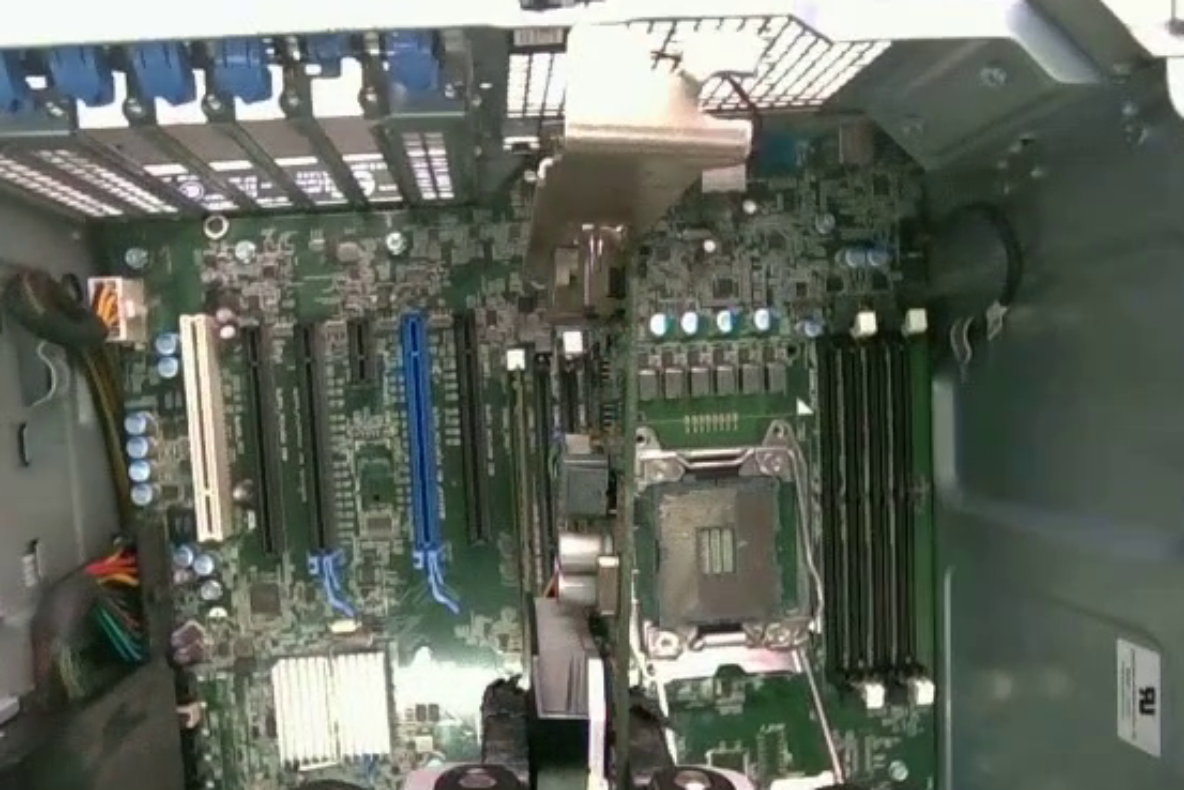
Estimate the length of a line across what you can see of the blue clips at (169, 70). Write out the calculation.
True size ≈ 1.3 cm
Edges: (137, 81), (188, 65)
Apparent size = √((188 - 137)² + (81 - 65)²) = 53 px
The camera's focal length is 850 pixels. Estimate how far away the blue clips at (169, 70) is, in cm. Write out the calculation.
Distance = focal length × true size / apparent size = 850 × 1.3 / 53 = 20.8 cm
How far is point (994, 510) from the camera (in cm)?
30.6
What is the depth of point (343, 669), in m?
0.335
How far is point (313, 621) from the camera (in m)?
0.336
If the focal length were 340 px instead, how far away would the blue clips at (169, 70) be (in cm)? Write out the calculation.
Distance = focal length × true size / apparent size = 340 × 1.3 / 53 = 8.3 cm
